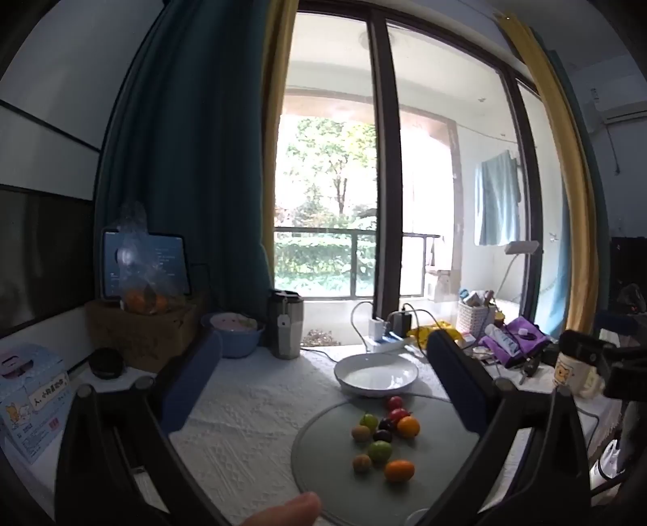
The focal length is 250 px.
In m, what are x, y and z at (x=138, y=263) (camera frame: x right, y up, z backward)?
(-0.395, -0.005, -0.430)

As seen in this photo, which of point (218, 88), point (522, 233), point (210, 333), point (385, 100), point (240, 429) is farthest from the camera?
point (522, 233)

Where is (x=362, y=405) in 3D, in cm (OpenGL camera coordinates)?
(7.7, -26.3, -39.4)

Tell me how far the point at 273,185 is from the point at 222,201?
0.136 metres

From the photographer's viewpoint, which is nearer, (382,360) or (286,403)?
(286,403)

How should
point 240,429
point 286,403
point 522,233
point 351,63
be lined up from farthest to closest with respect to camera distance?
1. point 522,233
2. point 351,63
3. point 286,403
4. point 240,429

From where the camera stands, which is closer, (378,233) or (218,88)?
(218,88)

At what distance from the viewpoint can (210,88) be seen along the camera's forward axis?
51.3 cm

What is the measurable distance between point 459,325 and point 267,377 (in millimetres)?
579

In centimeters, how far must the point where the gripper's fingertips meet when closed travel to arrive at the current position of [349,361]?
45.6

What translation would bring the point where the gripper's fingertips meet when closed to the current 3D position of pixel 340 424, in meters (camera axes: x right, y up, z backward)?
(0.032, -0.230, -0.207)

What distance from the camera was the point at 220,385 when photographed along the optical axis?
42.2 cm

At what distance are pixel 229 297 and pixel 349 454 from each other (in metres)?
0.515

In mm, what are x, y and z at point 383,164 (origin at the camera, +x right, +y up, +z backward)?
(203, 311, -733)

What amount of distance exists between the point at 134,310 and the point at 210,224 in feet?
1.019

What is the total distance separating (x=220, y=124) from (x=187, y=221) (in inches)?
10.72

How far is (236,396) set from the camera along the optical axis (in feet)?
1.298

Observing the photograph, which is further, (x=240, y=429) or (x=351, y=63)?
(x=351, y=63)

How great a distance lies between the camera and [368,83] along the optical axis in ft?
2.699

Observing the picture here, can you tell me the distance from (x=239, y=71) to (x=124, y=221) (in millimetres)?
470

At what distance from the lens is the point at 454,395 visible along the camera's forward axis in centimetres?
7.6

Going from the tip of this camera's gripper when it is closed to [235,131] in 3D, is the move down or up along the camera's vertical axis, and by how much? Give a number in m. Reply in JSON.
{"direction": "up", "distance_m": 0.345}

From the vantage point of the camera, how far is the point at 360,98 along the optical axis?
0.856 m

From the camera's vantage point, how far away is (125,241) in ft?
1.417

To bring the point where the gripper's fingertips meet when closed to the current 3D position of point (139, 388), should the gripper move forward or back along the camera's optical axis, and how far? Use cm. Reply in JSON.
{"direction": "back", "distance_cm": 7.2}

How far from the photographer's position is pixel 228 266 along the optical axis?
0.615 m

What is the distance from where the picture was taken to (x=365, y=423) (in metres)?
0.314
